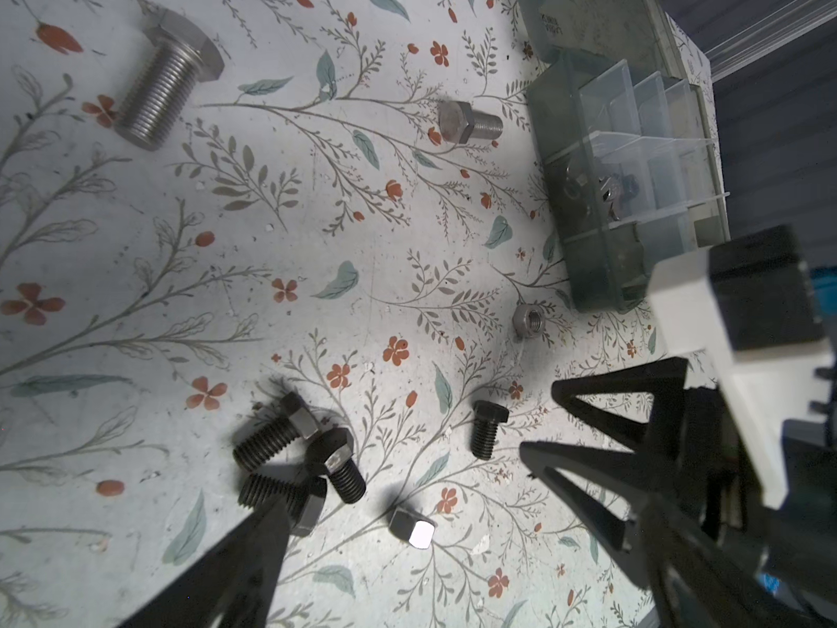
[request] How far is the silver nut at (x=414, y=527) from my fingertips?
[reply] 109mm
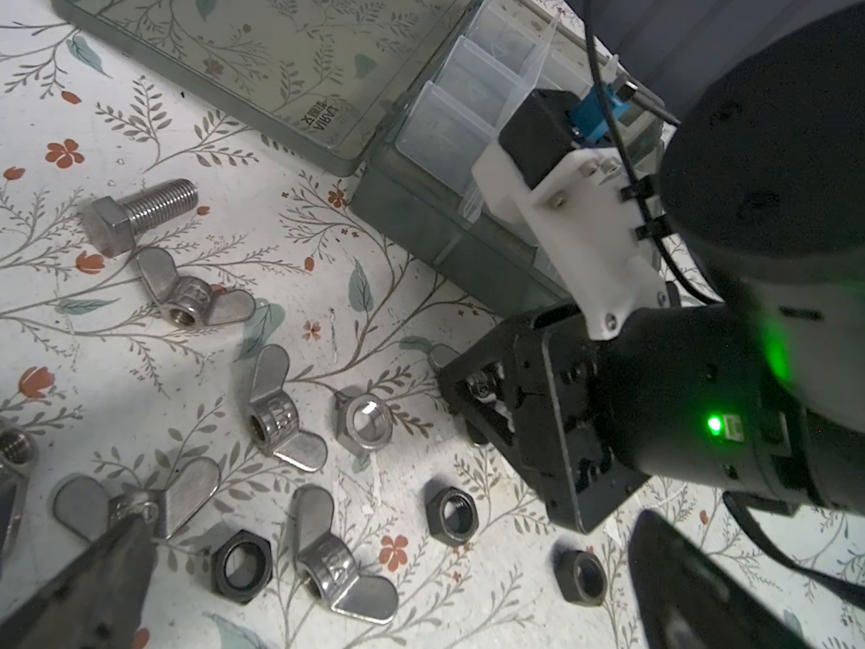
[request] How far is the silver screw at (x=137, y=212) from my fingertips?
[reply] 188mm
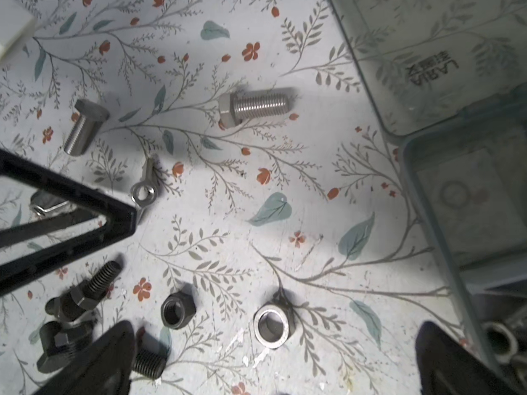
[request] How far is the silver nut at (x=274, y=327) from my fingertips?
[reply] 95mm
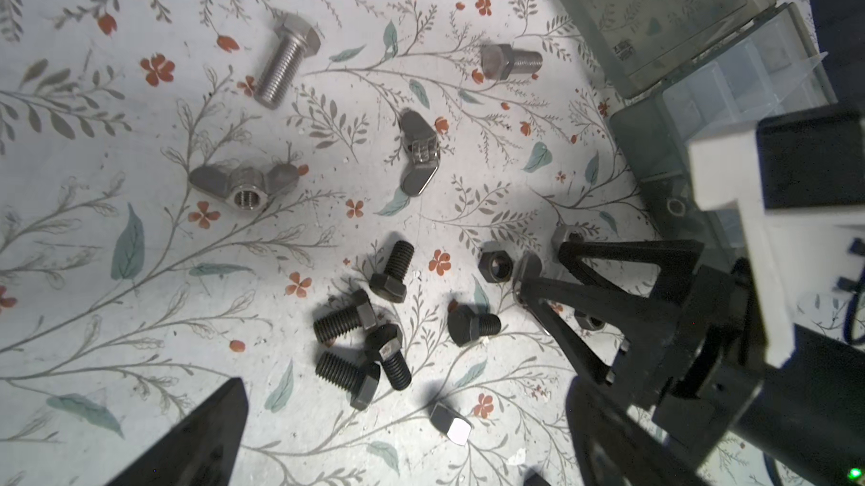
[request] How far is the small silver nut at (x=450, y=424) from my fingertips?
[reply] 116mm
